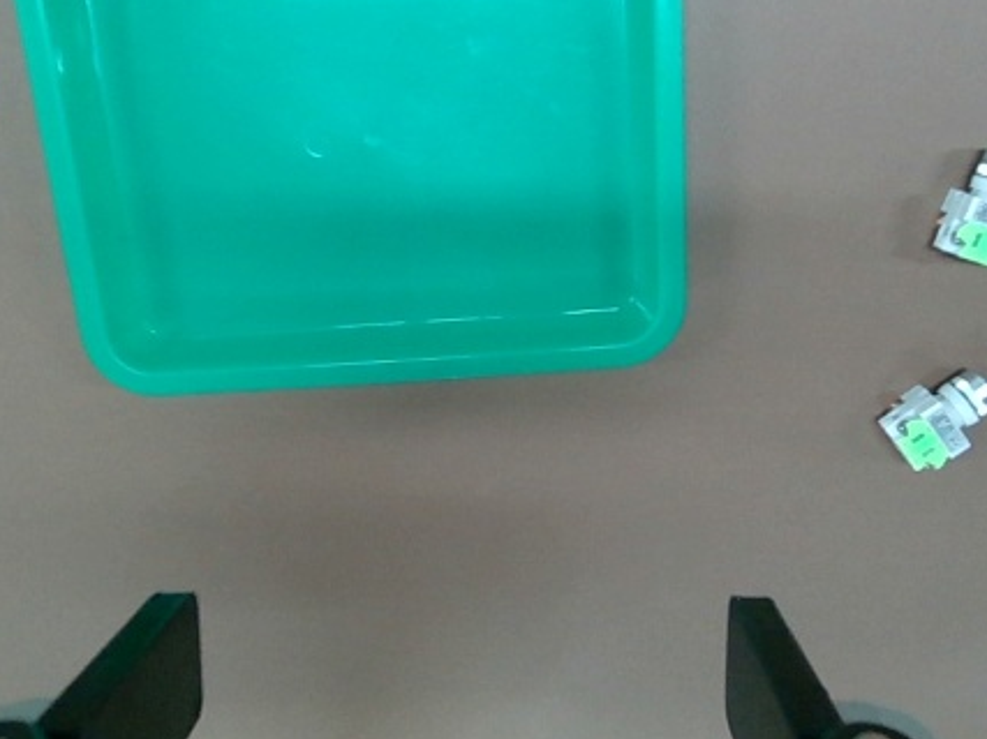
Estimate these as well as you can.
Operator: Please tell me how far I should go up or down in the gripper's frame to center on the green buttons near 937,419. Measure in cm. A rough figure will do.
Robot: 5 down
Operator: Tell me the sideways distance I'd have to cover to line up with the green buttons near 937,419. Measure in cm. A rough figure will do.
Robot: 25 to the right
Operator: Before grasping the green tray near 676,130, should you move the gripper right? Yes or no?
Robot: Yes.
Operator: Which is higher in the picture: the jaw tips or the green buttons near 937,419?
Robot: The green buttons near 937,419.
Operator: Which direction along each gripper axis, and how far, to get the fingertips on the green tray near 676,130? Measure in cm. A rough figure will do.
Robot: 9 to the right, then 11 up, then 32 forward
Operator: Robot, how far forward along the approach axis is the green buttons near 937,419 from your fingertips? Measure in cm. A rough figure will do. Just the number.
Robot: 35
